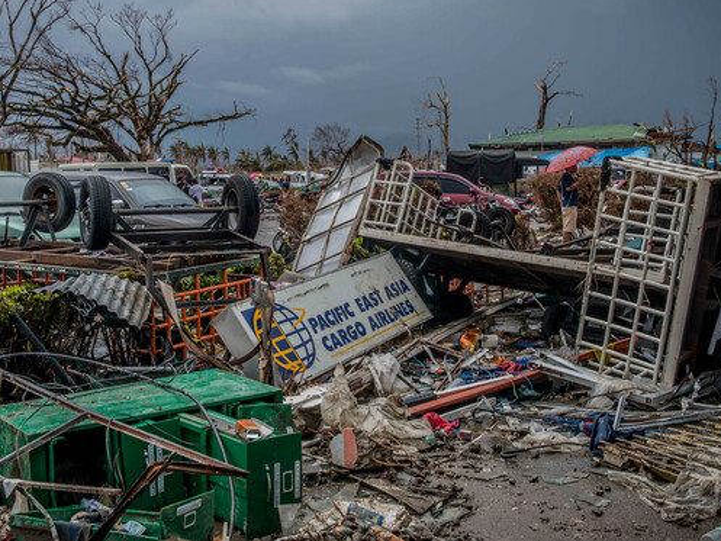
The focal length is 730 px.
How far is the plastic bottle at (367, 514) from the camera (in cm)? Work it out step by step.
Edges: (347, 507), (383, 521)
True size ~ 24.8 cm
Size in pixels = sqrt((383 - 347)**2 + (521 - 507)**2) = 39 px
Distance from the camera = focal length * true size / size in pixels = 730 * 24.8 / 39 = 464.2 cm
